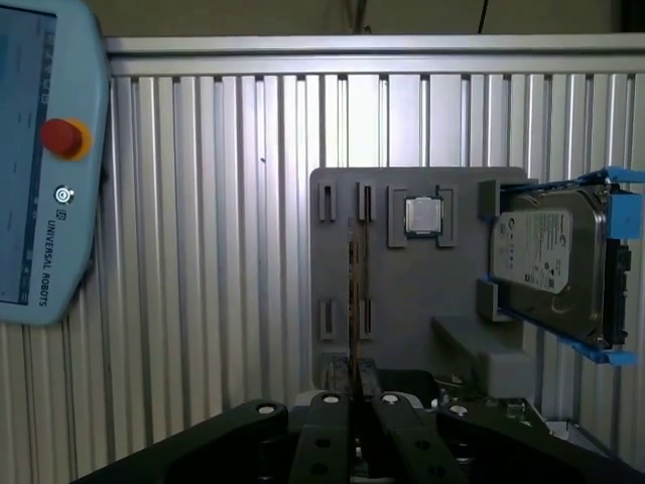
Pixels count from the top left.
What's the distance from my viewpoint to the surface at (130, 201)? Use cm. about 38cm
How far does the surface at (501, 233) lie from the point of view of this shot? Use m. about 0.35m
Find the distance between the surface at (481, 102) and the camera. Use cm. about 38cm
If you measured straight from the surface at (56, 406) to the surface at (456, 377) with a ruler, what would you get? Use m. about 0.40m
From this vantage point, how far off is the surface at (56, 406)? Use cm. about 40cm
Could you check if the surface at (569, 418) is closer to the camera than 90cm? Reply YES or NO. YES
